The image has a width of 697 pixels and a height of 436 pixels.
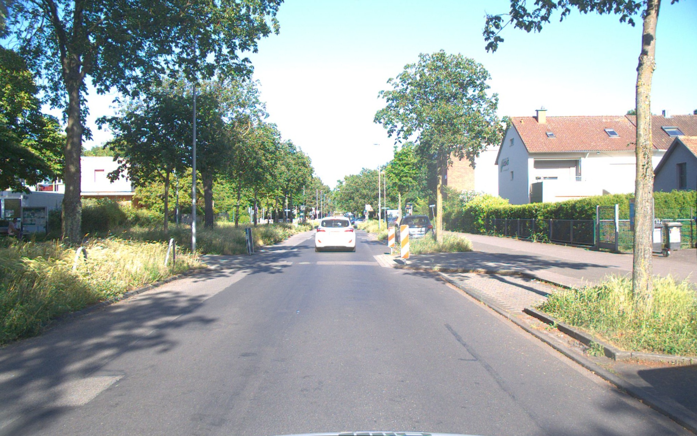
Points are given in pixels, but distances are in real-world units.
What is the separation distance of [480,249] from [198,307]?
15.9 meters

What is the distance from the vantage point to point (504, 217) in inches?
1402

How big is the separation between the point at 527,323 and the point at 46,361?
6.32 m

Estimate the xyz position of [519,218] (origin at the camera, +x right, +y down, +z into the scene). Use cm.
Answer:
(913, 23, 3243)

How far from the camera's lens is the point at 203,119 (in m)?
24.2

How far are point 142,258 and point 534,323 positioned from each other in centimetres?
956

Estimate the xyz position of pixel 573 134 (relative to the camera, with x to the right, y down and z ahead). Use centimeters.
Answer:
(1714, -597, 4586)

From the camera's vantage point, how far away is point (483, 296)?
11317mm

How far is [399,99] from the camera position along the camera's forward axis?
25.6 meters

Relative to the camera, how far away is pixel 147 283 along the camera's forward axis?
1336 centimetres

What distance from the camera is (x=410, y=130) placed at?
78.0 ft

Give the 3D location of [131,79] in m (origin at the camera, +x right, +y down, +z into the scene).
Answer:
(-7.94, -4.60, 20.95)

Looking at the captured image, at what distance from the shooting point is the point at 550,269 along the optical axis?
15168 mm

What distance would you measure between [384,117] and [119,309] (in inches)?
664

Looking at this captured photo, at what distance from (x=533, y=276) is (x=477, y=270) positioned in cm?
206

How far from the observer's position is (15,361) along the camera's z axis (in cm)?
650

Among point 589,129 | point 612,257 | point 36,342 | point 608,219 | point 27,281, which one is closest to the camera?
point 36,342

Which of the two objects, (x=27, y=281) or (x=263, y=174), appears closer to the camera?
(x=27, y=281)

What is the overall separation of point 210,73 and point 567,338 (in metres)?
13.1

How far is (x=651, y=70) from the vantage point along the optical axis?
26.0 ft

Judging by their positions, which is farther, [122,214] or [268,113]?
[122,214]

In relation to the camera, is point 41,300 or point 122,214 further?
point 122,214

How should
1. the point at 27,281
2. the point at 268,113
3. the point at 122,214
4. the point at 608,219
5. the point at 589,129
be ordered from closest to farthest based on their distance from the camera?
the point at 27,281
the point at 608,219
the point at 268,113
the point at 122,214
the point at 589,129
